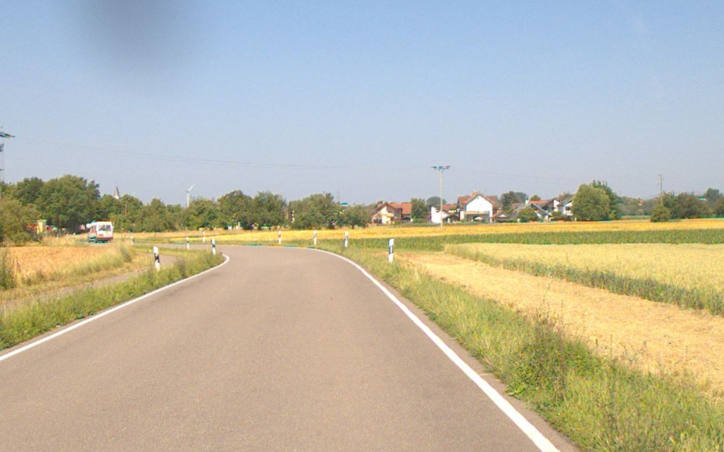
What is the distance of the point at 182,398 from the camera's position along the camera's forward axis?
32.9 feet

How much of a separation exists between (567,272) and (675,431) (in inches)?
1290

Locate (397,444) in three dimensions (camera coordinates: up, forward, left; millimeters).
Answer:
(-1445, 7898, -245)

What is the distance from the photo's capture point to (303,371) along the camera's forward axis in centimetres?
1174

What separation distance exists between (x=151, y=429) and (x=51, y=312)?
1093 cm

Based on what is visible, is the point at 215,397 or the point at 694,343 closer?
the point at 215,397

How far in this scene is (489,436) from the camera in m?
8.36

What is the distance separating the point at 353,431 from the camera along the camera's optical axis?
8393 mm

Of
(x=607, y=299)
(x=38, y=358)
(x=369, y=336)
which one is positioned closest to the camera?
(x=38, y=358)

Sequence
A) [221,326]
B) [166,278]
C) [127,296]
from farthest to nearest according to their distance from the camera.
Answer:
1. [166,278]
2. [127,296]
3. [221,326]

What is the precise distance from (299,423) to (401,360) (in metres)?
4.23

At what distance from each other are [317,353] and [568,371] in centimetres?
379

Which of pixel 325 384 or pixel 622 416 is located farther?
pixel 325 384

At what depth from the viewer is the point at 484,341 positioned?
1330 centimetres

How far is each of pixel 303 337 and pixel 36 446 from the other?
24.6 ft

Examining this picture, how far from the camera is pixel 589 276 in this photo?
36.0 m

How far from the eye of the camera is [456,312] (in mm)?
16411

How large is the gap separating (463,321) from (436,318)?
9.16 feet

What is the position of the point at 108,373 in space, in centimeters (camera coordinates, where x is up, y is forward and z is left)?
(-151, 1211, 271)

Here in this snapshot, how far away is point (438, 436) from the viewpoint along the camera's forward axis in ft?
27.3

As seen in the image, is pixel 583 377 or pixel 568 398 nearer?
pixel 568 398

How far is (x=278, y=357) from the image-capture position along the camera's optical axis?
514 inches

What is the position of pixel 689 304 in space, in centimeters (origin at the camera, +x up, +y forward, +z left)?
(-171, 2620, -750)
